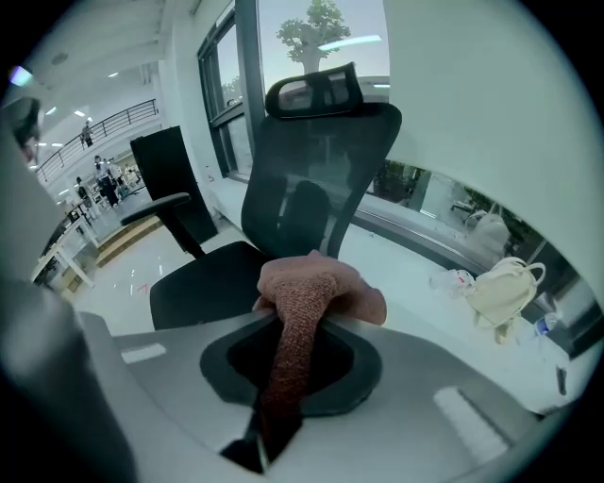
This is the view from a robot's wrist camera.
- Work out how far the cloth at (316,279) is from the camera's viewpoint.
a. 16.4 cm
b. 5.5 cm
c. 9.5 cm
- c.
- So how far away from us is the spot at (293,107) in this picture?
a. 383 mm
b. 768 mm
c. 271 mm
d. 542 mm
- a.
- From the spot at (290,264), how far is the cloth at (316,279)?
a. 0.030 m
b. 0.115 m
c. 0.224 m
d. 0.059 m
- a.
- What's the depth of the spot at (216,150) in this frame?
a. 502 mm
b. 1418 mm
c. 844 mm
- b.
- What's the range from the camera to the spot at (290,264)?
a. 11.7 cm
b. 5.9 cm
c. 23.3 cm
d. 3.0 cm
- a.
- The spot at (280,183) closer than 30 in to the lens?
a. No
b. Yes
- b.
